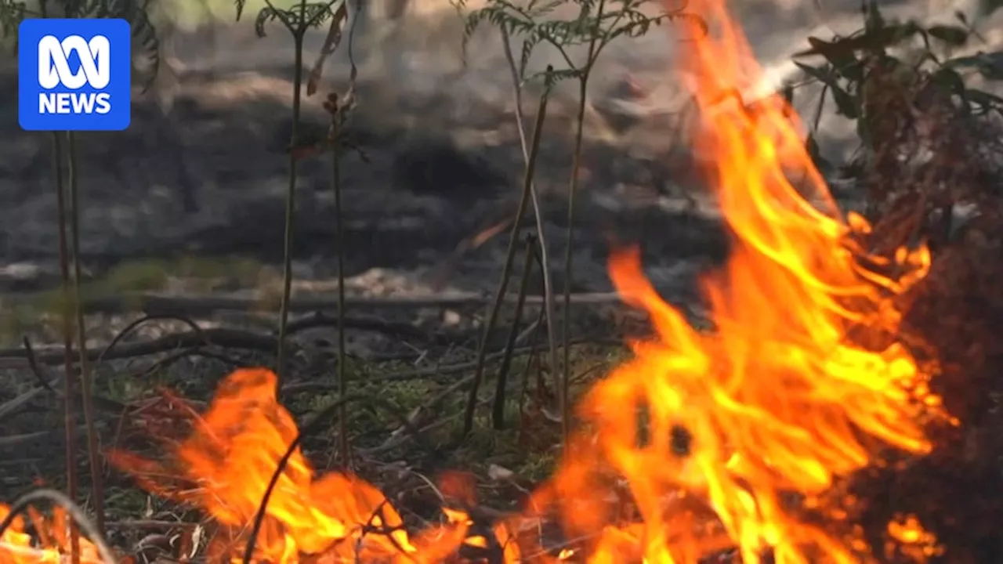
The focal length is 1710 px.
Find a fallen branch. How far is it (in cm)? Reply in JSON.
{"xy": [305, 302], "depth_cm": 331.2}
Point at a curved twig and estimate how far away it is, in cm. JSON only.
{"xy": [144, 320], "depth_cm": 298.5}
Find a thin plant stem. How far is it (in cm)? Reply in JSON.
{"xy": [81, 348], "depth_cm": 227.3}
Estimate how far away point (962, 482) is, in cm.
230.6
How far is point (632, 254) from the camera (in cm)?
333.9
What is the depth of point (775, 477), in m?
2.41
